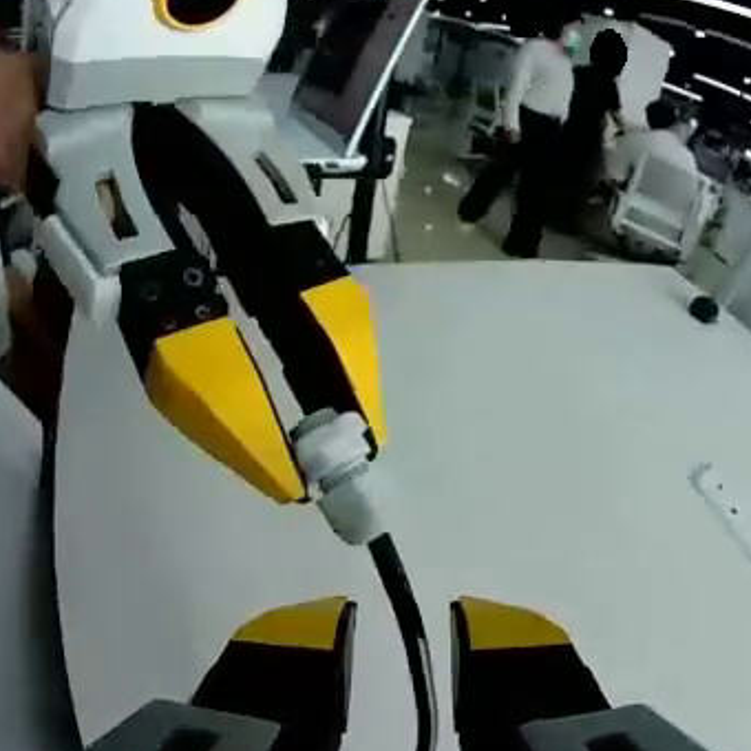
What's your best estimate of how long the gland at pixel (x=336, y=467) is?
Approximately 35 mm
